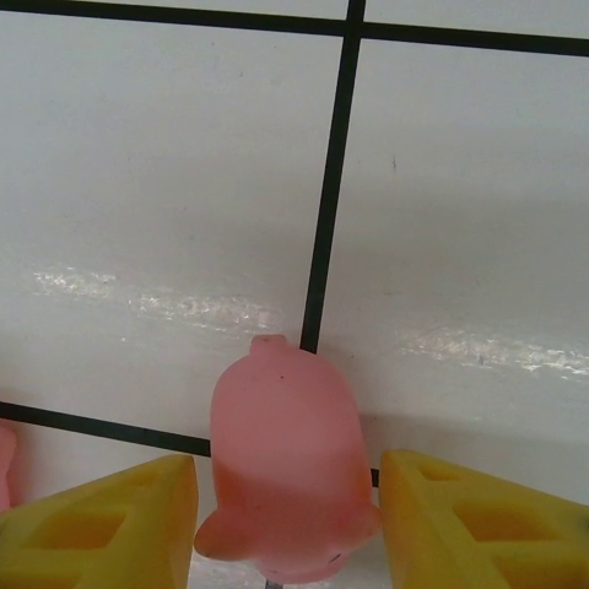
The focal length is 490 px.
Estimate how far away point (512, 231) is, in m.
0.106
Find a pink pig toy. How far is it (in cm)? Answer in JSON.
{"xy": [296, 509], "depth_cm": 8.4}
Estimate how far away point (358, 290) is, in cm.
10.9
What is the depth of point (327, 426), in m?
0.085
